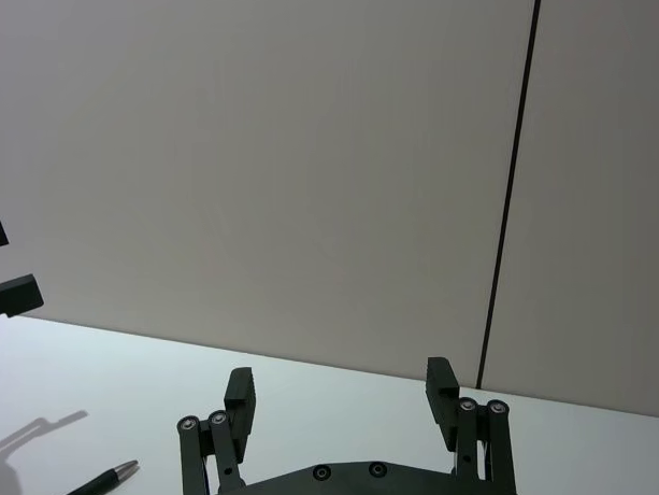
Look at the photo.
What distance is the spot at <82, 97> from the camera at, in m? The depth is 0.422 m.
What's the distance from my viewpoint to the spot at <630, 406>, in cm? Maybe 37.8 cm.
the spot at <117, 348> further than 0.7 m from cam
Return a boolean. false
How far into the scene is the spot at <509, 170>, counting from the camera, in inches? That's 13.3 in.
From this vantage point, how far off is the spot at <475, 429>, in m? About 0.132 m.
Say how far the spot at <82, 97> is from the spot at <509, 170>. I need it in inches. 16.1 in or so.
